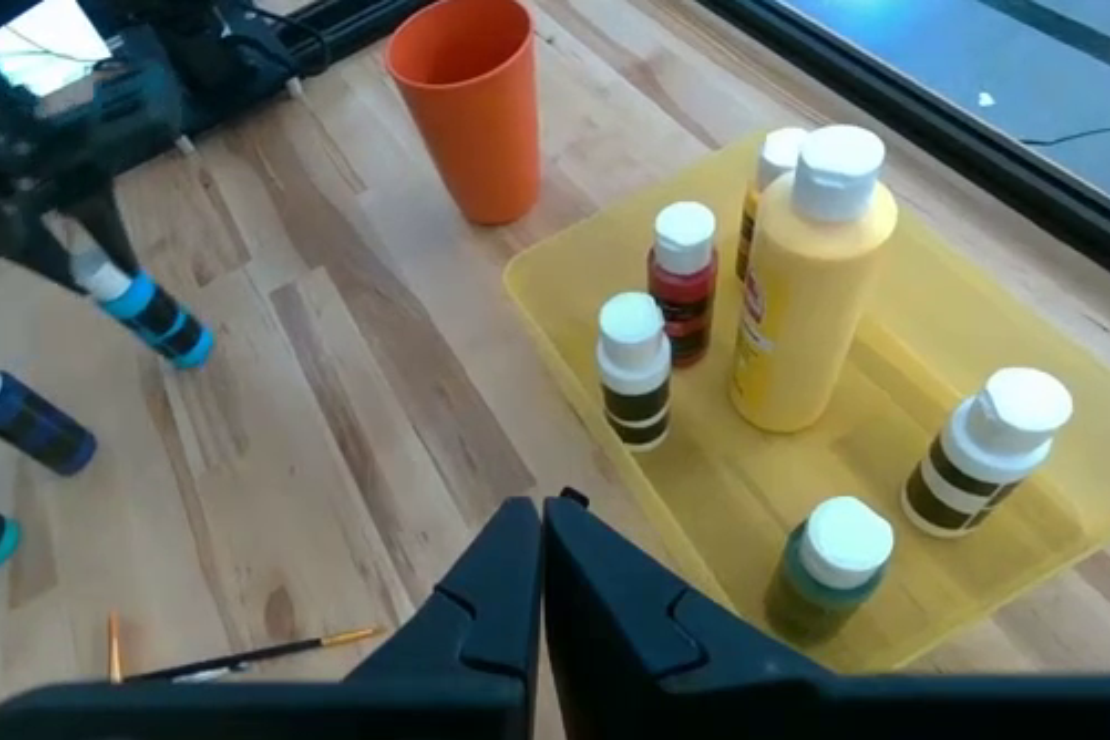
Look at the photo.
> What's the grasp width for the yellow bottle at pixel column 827, row 218?
Approximately 4.4 centimetres.
> need width of the white cap at pixel column 843, row 151
Approximately 2.6 centimetres.
> Which has the larger distance to the camera, the yellow tray or the white cap at pixel column 843, row 151?
The yellow tray.
> What distance is the small dark-and-white striped bottle at pixel column 989, row 450 from the camera at?
Approximately 26.7 centimetres.
> How far into the scene is the yellow bottle at pixel column 827, row 218, counting from the camera?
Approximately 25.7 centimetres.
